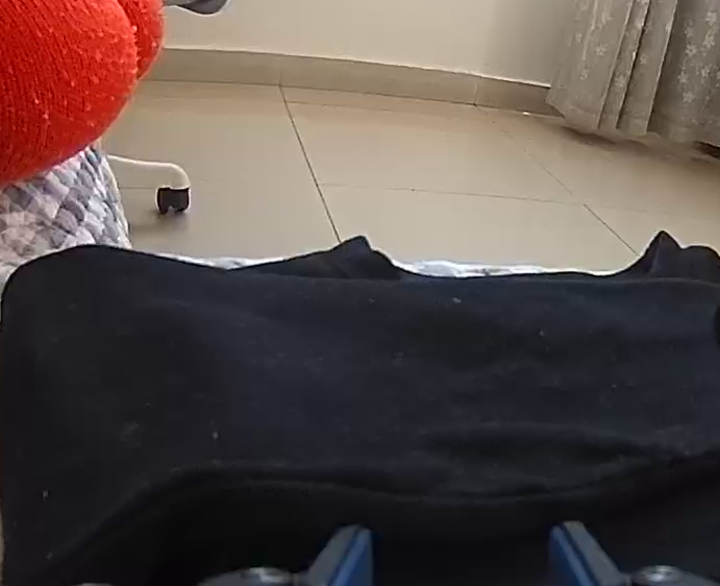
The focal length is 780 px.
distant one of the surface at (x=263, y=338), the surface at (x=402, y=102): the surface at (x=402, y=102)
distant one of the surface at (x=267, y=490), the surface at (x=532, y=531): the surface at (x=532, y=531)
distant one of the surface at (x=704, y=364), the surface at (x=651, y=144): the surface at (x=651, y=144)
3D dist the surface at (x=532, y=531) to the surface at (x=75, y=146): 29.8 centimetres
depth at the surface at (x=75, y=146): 37.0 centimetres
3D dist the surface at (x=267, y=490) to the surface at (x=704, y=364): 17.8 centimetres
